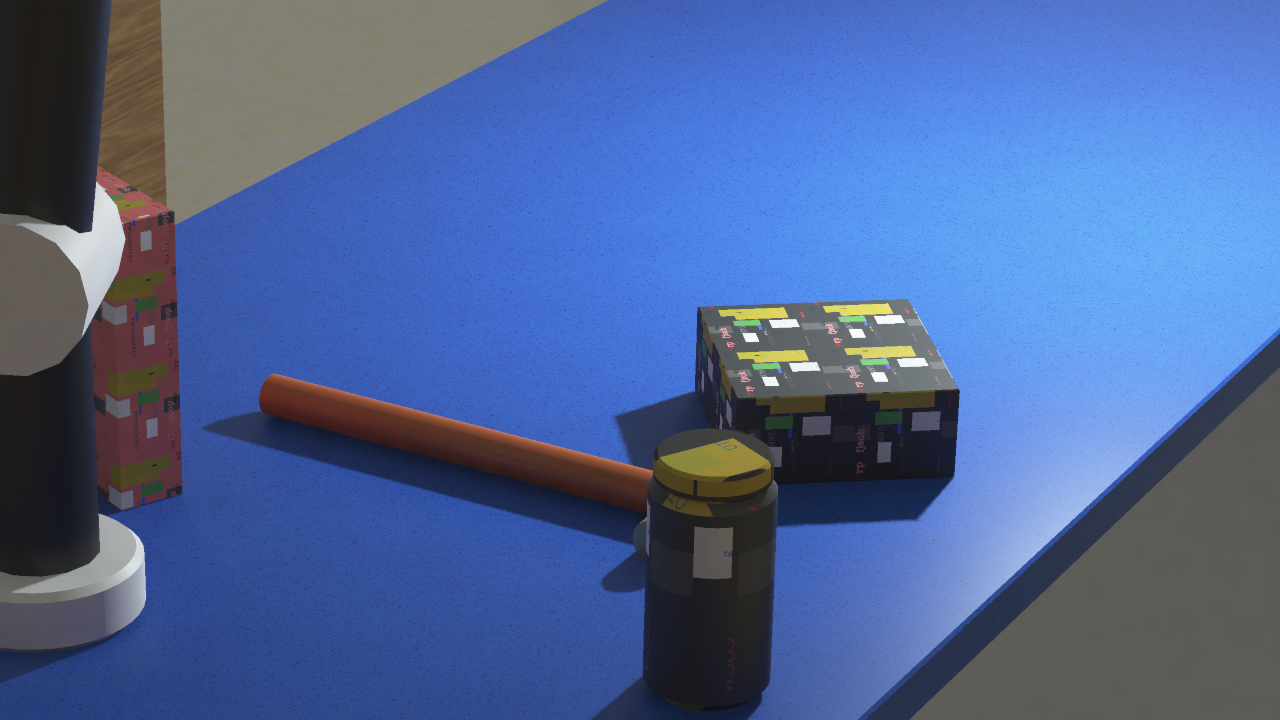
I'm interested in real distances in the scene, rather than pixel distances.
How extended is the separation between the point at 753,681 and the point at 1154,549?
1.633 meters

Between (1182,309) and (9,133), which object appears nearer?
(9,133)

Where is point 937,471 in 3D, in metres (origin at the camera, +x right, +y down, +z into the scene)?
(0.173, 0.065, 2.159)

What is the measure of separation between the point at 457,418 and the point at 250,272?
10.45 inches

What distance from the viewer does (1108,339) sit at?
92.68 inches

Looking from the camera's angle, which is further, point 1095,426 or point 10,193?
point 1095,426

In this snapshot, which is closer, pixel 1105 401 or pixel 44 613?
pixel 44 613

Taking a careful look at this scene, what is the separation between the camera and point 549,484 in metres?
2.122

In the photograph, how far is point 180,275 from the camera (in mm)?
2416

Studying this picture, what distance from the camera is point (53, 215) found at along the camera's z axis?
1.865 metres

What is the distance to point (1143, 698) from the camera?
3536mm

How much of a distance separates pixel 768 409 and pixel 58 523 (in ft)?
1.401

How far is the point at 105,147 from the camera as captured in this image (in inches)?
169.45

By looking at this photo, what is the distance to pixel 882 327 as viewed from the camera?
222.0cm

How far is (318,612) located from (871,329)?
416 millimetres

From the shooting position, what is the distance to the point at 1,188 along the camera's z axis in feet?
6.093

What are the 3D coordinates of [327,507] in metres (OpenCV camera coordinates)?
(-0.178, 0.084, 2.106)
